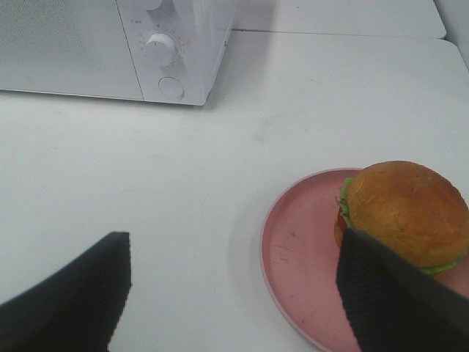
- If the robot grabbed at the view's centre and missed the burger @ column 407, row 208, which way should the next attempt move, right or left?
- right
- If the gripper slid straight sideways into the burger @ column 407, row 208, which side of the burger @ column 407, row 208, as the camera sees it, would take the hit, left or right?
- left
